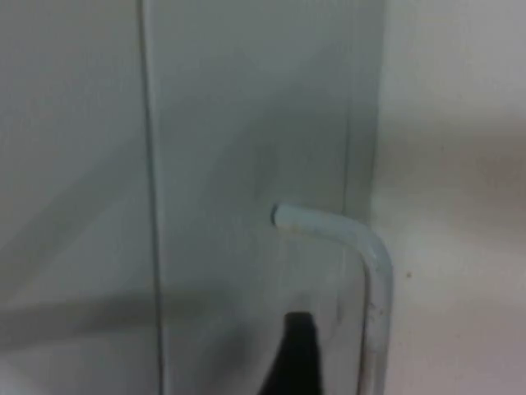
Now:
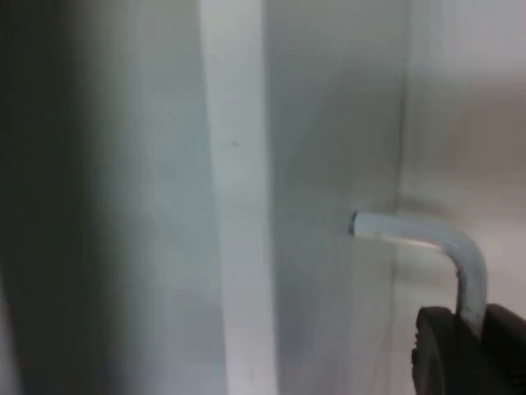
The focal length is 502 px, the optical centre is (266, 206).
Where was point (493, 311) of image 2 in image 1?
on the gripper
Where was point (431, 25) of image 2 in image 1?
out of view
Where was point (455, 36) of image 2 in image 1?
out of view
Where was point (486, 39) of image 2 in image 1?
out of view
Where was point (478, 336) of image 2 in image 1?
on the gripper
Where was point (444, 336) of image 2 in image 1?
on the gripper
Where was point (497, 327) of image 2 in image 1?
on the gripper
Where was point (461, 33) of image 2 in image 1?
out of view
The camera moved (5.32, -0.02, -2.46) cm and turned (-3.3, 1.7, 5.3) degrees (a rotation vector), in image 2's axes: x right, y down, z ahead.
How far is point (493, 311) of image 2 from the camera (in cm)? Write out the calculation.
Match in image 1: it moves with the camera, so can't triangulate
Estimated depth ≈ 11.4 cm
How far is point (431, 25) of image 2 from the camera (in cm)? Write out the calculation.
Match in image 1: out of view, so can't triangulate
Estimated depth ≈ 13.0 cm
